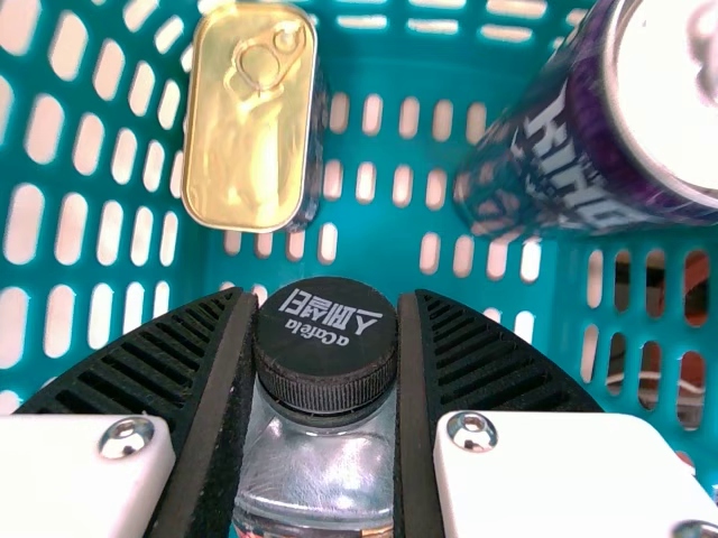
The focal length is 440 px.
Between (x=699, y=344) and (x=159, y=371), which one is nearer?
(x=159, y=371)

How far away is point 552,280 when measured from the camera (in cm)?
23.0

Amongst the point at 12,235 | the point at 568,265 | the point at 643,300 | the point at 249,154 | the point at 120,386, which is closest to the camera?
the point at 120,386

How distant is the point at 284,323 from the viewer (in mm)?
114

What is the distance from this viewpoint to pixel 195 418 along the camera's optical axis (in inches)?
3.06

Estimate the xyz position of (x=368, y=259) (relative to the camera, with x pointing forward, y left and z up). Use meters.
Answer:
(0.238, -0.005, 0.001)

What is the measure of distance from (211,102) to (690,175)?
176 millimetres

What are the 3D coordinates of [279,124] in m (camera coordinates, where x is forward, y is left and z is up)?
(0.190, 0.034, 0.060)

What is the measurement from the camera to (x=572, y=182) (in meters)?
0.105

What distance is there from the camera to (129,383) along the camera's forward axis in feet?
0.272

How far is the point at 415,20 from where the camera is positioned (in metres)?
0.200

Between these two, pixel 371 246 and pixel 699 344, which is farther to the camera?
pixel 371 246

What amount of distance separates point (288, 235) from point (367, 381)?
0.490ft

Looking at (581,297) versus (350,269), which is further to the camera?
(350,269)

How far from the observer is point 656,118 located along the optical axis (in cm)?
8.5

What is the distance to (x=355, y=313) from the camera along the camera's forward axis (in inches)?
4.60

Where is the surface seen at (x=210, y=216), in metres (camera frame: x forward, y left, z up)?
(0.192, 0.065, 0.020)

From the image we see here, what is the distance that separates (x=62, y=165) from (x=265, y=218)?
0.075 metres

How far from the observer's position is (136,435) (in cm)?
6.5

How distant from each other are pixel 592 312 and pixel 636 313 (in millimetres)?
29

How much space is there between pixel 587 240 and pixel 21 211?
0.731 feet

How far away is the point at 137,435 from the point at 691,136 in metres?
0.112

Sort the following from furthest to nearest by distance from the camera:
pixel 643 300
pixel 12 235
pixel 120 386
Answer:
pixel 643 300, pixel 12 235, pixel 120 386
